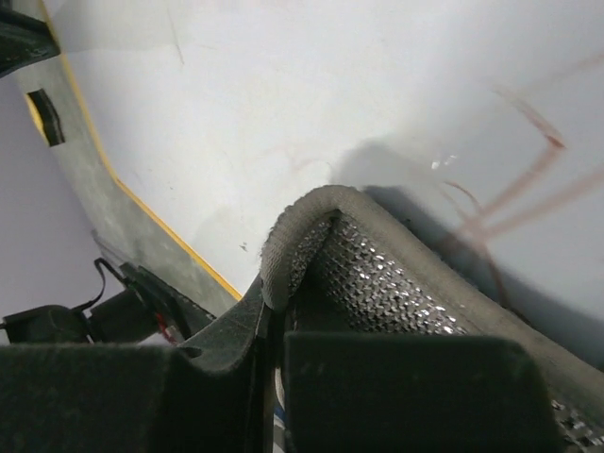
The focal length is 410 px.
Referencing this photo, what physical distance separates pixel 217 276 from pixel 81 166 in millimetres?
323

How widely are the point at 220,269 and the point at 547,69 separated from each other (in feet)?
0.667

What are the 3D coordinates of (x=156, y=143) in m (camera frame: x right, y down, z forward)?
(-0.079, -0.044, 0.220)

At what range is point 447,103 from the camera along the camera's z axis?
78mm

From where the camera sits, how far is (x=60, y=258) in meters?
0.680

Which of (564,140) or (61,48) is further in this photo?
(61,48)

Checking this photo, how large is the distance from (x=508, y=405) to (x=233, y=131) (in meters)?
0.133

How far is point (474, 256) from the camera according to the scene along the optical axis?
0.295ft

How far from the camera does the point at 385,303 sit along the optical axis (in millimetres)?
101

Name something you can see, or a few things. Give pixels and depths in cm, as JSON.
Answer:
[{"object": "grey cloth", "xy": [371, 274], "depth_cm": 10.2}]

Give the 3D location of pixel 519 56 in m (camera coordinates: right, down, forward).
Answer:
(0.035, -0.028, 0.065)

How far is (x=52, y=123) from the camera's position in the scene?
449mm

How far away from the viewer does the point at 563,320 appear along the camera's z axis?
0.262 ft

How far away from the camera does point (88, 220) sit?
0.700 metres

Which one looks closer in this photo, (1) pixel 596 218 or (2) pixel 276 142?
(1) pixel 596 218

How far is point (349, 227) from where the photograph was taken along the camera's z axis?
0.344ft

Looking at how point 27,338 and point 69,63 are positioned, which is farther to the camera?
point 27,338
